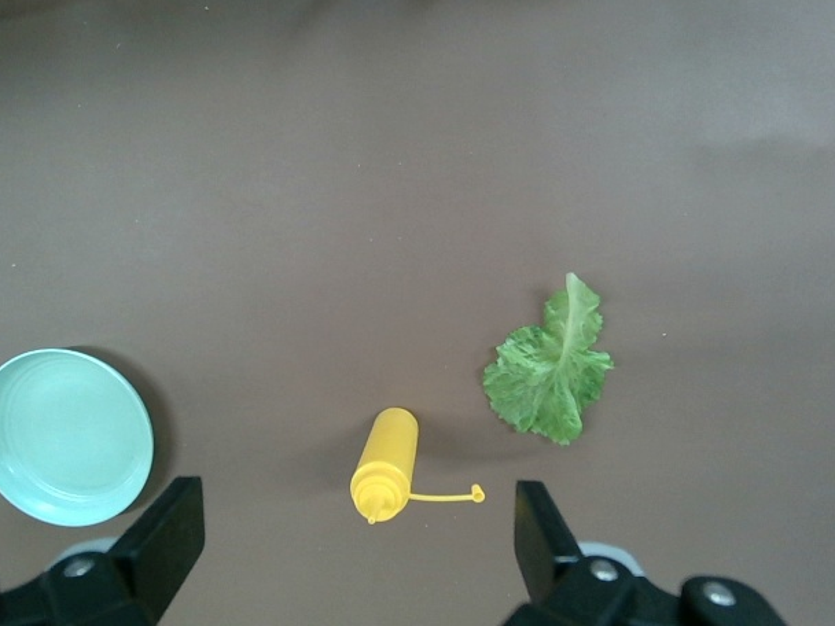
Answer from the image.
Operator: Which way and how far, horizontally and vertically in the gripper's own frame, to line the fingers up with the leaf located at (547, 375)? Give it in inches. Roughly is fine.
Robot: Move the gripper 6 inches to the right and 2 inches down.
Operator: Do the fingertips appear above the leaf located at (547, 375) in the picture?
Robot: No.
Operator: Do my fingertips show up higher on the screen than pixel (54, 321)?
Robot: No.
